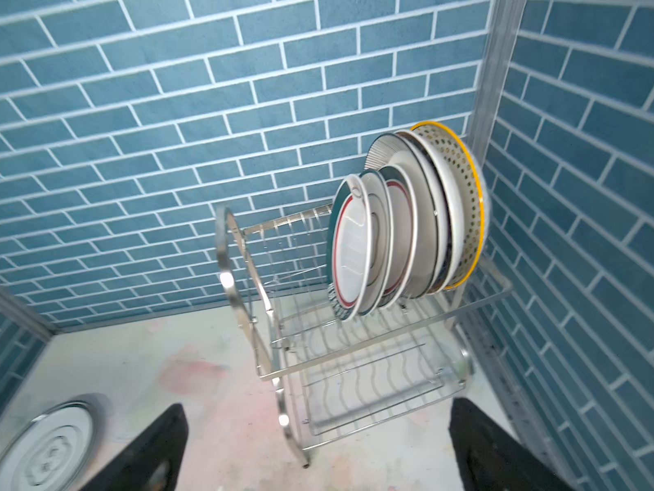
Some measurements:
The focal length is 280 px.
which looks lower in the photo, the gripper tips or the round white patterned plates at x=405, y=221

The gripper tips.

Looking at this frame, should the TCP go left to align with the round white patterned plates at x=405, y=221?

Nope.

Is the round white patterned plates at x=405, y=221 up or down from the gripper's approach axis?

down

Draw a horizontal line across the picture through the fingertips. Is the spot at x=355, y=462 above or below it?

Below.

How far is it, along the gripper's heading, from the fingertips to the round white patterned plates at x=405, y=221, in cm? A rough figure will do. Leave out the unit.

23

